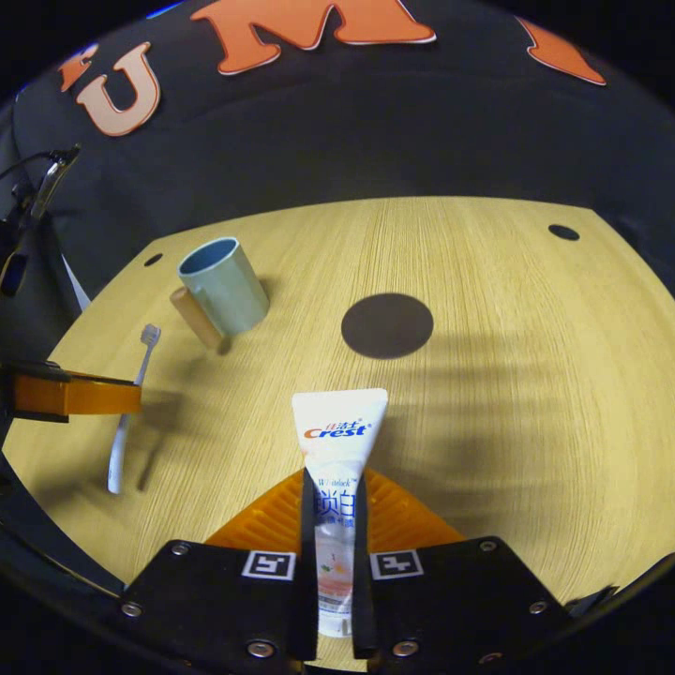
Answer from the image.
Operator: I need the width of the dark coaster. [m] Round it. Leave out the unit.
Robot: 0.10
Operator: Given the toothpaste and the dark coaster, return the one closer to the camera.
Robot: toothpaste
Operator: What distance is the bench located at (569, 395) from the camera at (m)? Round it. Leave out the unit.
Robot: 0.21
